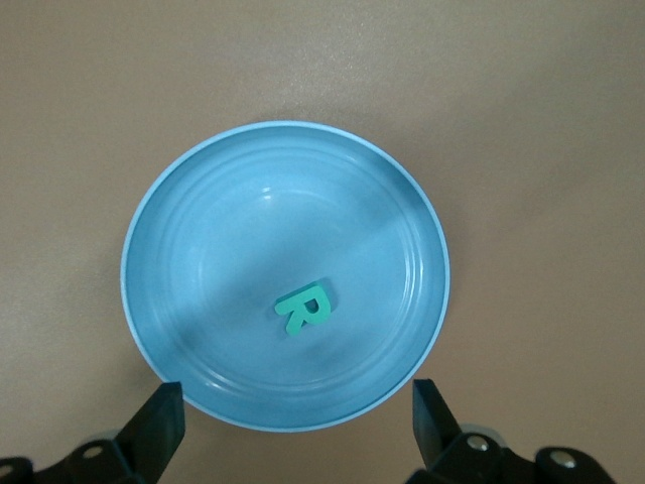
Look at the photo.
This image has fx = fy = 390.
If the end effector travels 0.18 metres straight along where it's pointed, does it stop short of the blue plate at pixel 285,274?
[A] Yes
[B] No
B
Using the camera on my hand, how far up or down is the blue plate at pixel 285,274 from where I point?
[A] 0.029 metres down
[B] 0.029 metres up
B
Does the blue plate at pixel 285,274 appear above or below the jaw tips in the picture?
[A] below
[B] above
B
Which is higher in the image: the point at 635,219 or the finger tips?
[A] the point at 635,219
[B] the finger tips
A
